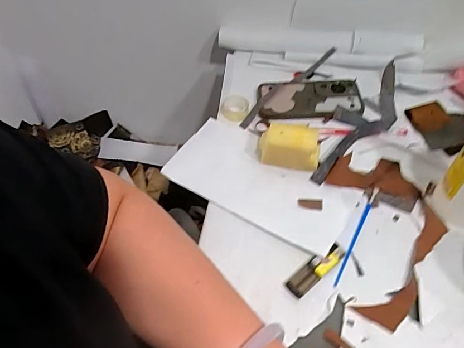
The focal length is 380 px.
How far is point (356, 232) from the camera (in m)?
0.463
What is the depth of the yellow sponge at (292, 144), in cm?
52.2
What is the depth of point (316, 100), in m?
0.602
